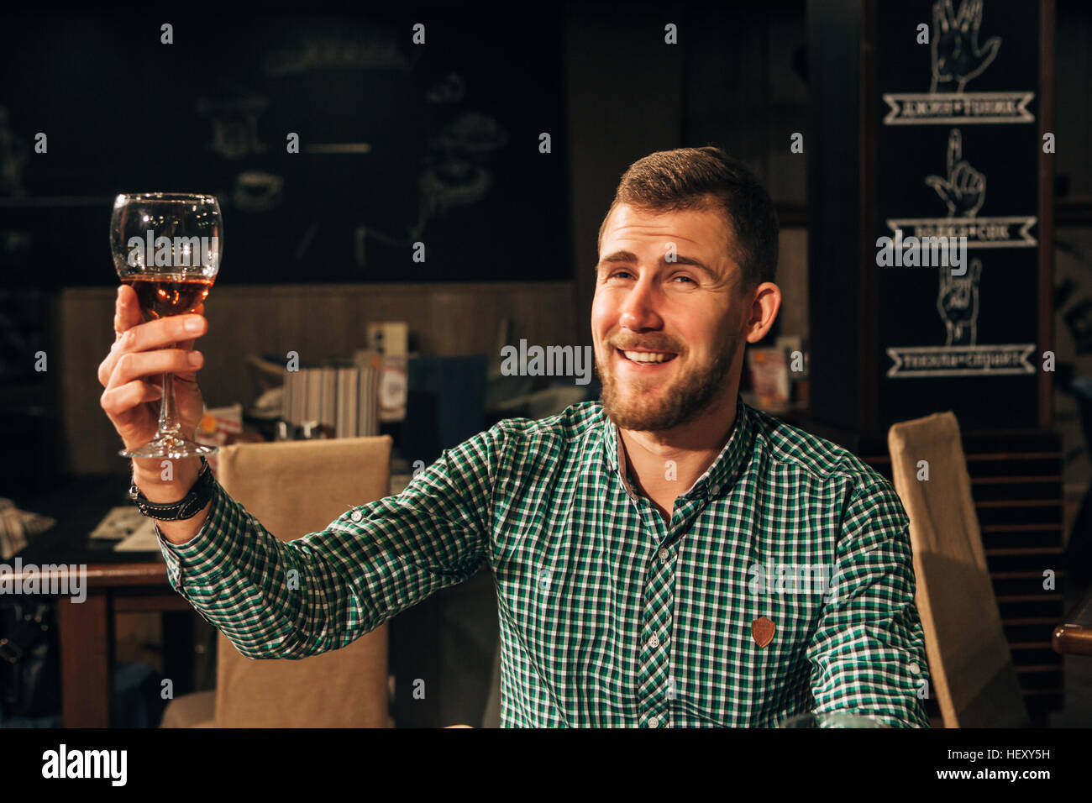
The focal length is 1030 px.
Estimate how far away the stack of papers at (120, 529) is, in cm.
253.1
